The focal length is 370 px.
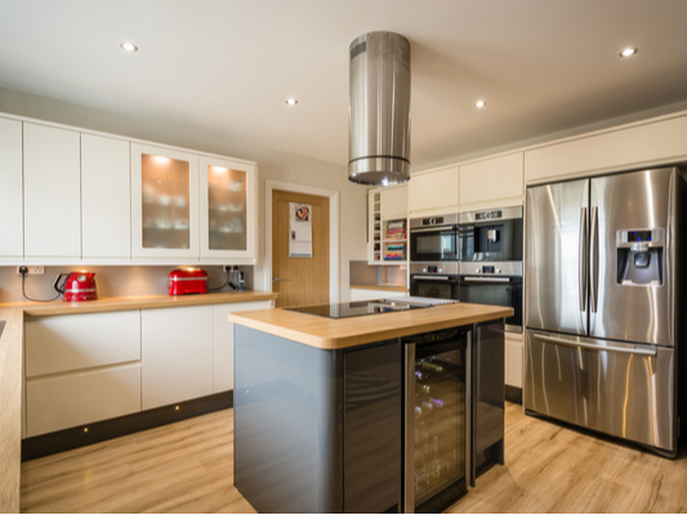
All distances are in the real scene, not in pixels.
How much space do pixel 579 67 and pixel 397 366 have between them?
2.08 meters

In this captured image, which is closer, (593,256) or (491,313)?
(491,313)

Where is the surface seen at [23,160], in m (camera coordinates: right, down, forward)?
(-1.97, -0.60, 2.38)

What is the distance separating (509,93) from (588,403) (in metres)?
2.19

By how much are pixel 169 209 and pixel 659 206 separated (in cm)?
336

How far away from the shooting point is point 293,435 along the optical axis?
57.3 inches

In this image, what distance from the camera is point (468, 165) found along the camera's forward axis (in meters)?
3.27

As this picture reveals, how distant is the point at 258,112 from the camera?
2941 millimetres

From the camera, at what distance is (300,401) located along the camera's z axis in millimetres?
1415

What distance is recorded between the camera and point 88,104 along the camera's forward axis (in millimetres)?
2832

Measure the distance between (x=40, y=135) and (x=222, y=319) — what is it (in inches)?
66.1

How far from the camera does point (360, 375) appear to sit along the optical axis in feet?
4.51

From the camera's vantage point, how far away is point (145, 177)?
9.29 ft

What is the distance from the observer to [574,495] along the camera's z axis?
1.79 m

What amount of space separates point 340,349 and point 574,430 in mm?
2213

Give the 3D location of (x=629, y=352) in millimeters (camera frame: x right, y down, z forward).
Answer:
(1808, 598, 2240)

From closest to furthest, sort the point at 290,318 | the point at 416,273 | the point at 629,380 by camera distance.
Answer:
the point at 290,318 < the point at 629,380 < the point at 416,273

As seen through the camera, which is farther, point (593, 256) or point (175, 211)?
point (175, 211)

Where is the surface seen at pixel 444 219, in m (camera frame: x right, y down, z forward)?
(0.96, -0.36, 3.46)

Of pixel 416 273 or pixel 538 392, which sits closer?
pixel 538 392

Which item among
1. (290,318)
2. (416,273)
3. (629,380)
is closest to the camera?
(290,318)

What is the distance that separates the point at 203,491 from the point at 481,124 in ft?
10.6

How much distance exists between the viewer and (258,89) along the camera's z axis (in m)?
2.54
